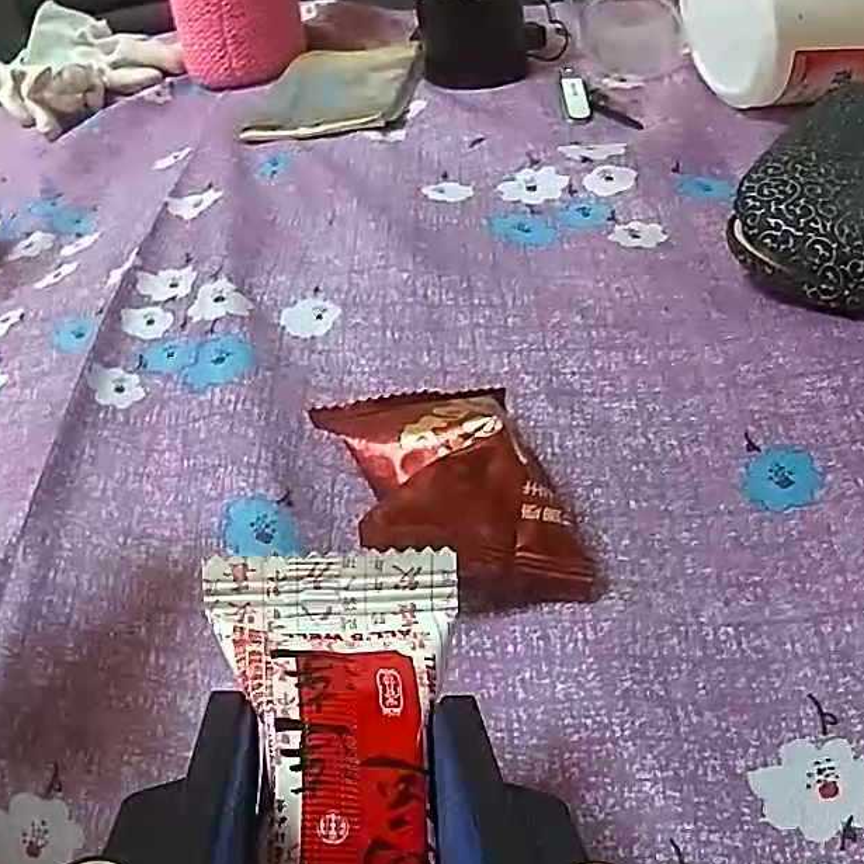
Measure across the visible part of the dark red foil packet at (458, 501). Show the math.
Physical size ≈ 4.4 cm
Edges: (360, 541), (542, 469)
Size in pixels = √((542 − 360)² + (541 − 469)²) = 196 px
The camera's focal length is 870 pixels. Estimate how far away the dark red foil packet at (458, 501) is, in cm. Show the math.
Distance from the camera = focal length × physical size ÷ size in pixels = 870 × 4.4 ÷ 196 = 19.5 cm
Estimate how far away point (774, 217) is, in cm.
23.2
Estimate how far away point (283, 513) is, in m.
0.222
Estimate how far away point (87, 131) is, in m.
0.470
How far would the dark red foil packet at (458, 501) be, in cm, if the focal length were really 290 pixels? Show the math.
Distance from the camera = focal length × physical size ÷ size in pixels = 290 × 4.4 ÷ 196 = 6.5 cm
